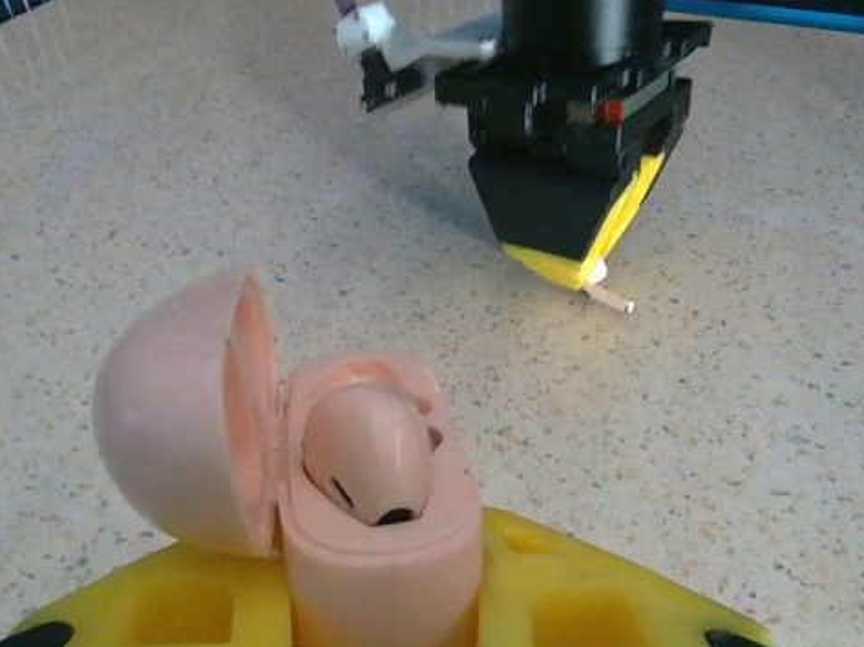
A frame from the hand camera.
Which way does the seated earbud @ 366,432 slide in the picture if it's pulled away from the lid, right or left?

Right.

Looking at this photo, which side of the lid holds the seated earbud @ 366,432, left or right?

Right.

